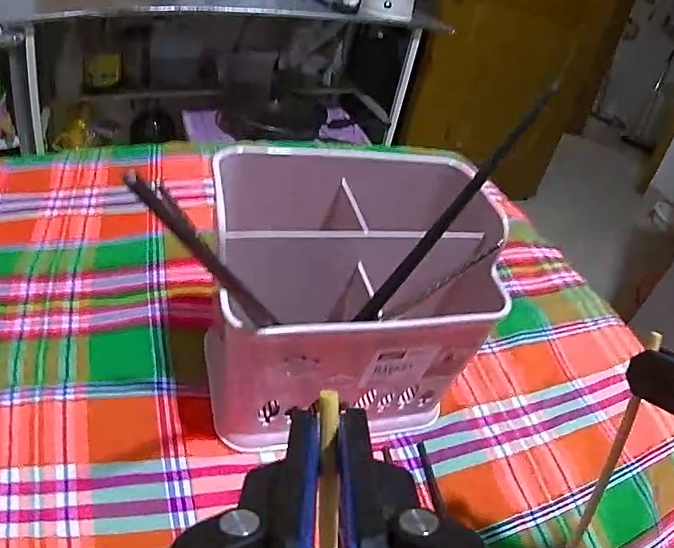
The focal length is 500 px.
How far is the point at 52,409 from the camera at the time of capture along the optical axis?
0.813 feet

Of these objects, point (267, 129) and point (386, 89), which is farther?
point (386, 89)

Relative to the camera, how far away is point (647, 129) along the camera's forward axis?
3268 mm

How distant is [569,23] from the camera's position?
4.925 feet

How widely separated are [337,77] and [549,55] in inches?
31.01

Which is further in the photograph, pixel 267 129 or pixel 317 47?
pixel 317 47

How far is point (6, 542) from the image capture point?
185mm

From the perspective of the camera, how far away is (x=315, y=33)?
4.698 ft

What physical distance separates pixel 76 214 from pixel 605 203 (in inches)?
100.61

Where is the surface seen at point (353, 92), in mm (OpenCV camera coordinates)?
(56, -599, 1565)

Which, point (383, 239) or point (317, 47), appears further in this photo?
point (317, 47)

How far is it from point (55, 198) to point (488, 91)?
1.505 m

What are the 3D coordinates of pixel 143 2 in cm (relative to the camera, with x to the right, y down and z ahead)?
(-44.3, -63.7, 96.5)

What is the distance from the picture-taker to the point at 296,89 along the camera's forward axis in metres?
1.465

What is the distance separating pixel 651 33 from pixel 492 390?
3836mm

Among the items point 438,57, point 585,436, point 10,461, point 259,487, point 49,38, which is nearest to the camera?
point 259,487

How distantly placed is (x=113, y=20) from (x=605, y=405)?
1442 mm

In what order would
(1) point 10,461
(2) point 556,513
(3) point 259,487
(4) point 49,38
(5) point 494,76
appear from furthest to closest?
(5) point 494,76
(4) point 49,38
(2) point 556,513
(1) point 10,461
(3) point 259,487

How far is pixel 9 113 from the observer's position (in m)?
0.937

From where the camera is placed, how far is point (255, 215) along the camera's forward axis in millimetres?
267

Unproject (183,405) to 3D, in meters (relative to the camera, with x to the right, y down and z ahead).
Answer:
(-0.091, 0.077, 0.277)

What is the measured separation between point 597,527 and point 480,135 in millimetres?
1620

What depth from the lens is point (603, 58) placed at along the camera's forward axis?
107.64 inches
